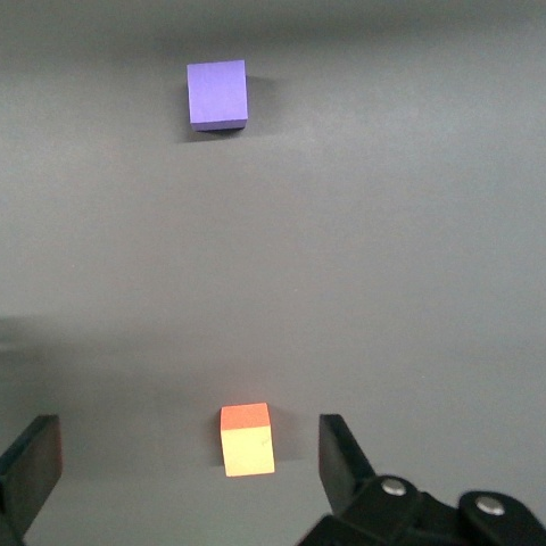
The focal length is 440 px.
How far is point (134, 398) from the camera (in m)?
0.589
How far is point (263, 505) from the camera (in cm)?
61.0
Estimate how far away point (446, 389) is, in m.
0.569
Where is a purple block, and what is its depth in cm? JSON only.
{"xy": [215, 84], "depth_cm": 46.3}
